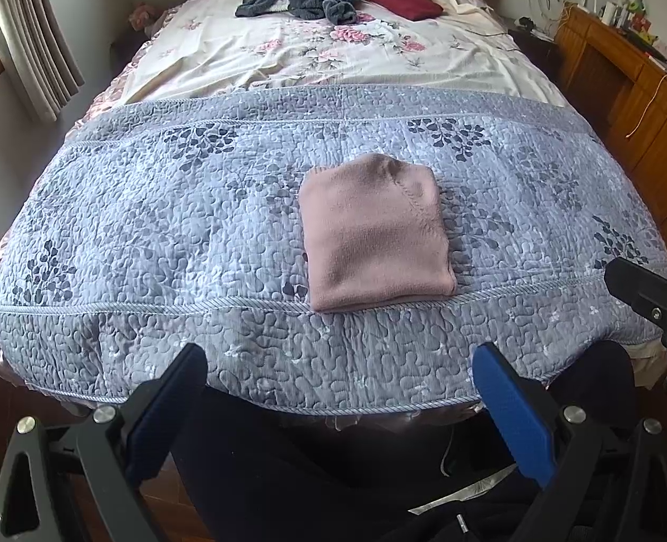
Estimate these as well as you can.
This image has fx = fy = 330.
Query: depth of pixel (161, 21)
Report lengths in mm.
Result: 1223
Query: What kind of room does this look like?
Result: A bedroom
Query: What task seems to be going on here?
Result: A knitted garment seems to be getting folded on a bed.
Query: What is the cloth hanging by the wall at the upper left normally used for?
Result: It is a curtain, normally used to cover a window and block light.
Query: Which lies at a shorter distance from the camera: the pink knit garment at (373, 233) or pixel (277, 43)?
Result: pink knit garment at (373, 233)
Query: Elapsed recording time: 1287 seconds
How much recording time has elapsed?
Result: The elapsed recording time is 1287 seconds.
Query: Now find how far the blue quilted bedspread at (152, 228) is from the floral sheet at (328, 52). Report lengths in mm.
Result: 831
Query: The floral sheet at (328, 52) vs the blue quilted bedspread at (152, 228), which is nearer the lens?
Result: blue quilted bedspread
